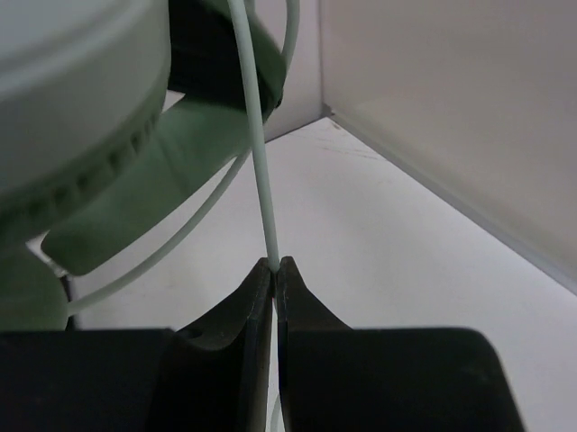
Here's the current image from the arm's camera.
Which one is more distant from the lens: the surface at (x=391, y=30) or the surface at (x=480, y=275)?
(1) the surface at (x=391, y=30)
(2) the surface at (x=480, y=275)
1
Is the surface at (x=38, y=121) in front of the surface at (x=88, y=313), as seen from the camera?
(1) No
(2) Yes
2
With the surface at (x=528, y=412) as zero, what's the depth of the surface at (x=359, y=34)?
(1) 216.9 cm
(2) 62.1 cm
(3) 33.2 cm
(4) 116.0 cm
3
